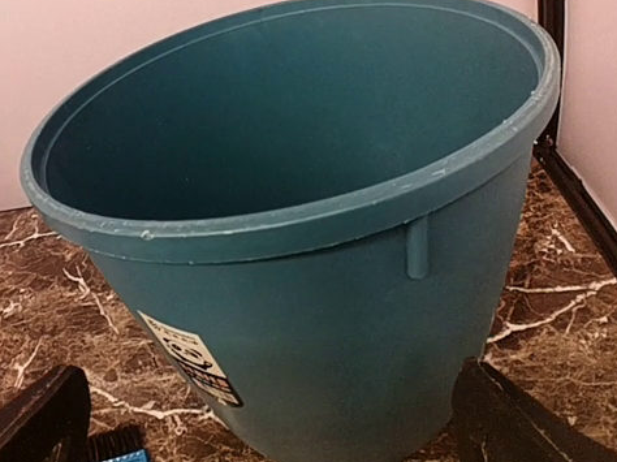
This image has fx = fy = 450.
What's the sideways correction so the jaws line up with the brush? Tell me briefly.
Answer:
Roughly 13.3 centimeters to the left.
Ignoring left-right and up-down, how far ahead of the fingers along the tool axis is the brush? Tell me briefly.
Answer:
About 11.8 centimeters.
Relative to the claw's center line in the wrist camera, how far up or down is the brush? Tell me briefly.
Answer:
26.6 centimeters down.
